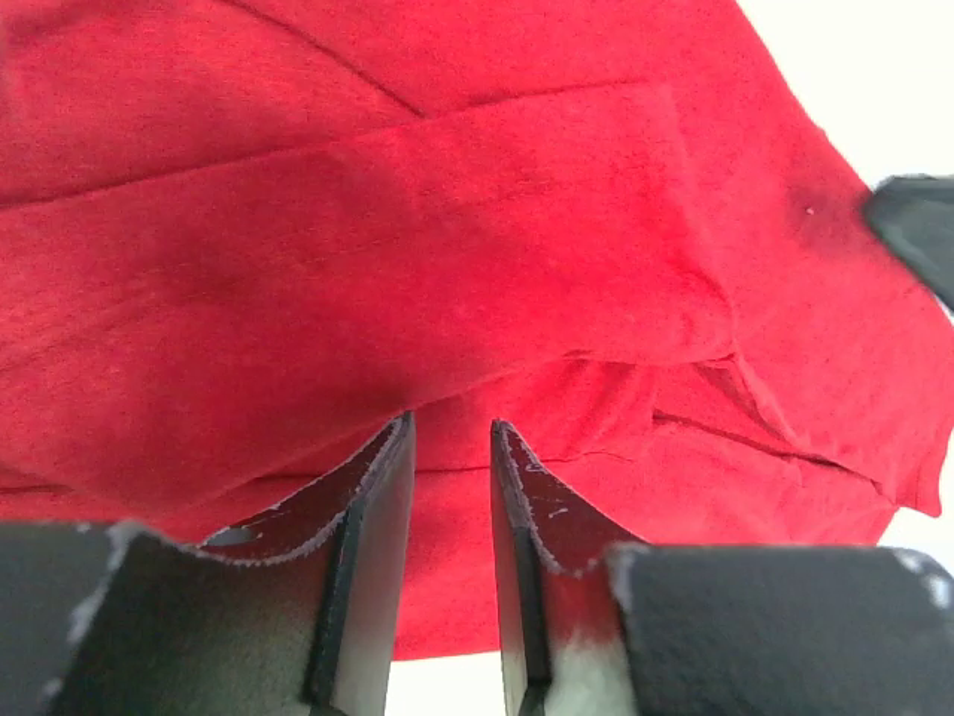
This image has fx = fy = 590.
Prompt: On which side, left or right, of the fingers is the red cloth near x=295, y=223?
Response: Left.

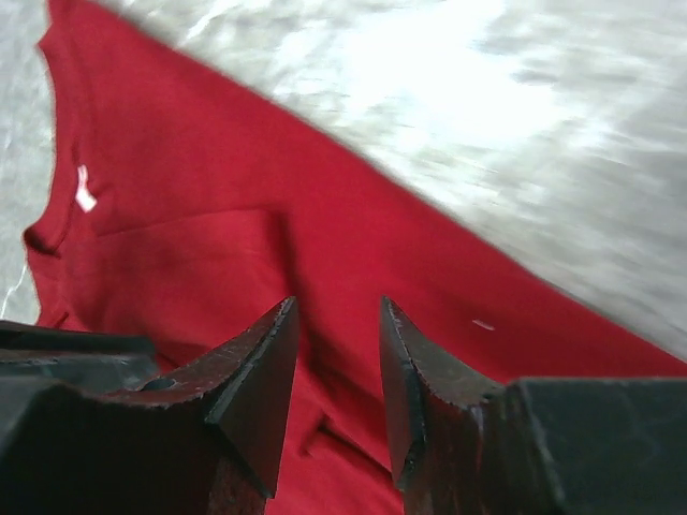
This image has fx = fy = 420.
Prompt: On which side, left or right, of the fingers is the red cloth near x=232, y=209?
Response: Left.

